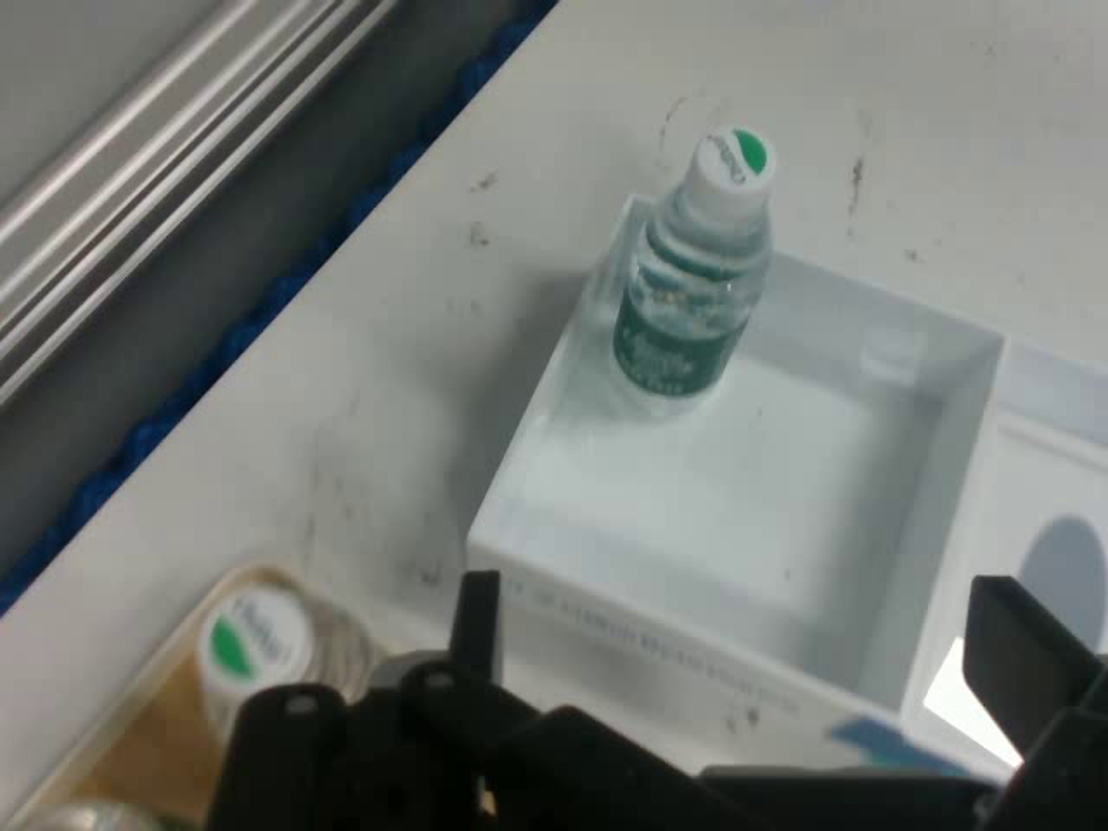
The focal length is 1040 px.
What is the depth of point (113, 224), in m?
0.643
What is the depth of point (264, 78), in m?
0.705
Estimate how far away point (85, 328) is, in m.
0.680
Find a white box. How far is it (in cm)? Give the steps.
Location: (774, 546)
Opposite edges: (730, 729), (897, 297)
Apparent size = sqrt((897 - 730)^2 + (729 - 297)^2) = 463 px
True size: about 22.6 cm
Depth = focal length * true size / apparent size = 1040 * 22.6 / 463 = 50.8 cm
